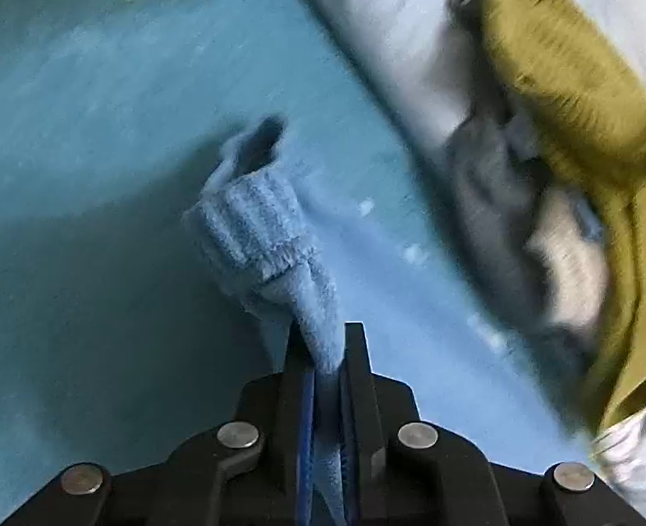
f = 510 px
Distance from camera: which is greater, the spot at pixel (262, 460) or the spot at pixel (501, 40)?
spot at pixel (501, 40)
Tell me the distance between the camera and the spot at pixel (474, 98). (Unit: m)
0.384
Which of the spot at pixel (510, 178) or the spot at pixel (288, 445) is the shorter distance from the camera?
spot at pixel (288, 445)
Depth estimate for the olive sweater at (597, 117), please. (Unit: m)
0.351
How far apart, point to point, are the spot at pixel (288, 445) and the olive sweater at (597, 117)? (Unit: m)
0.381
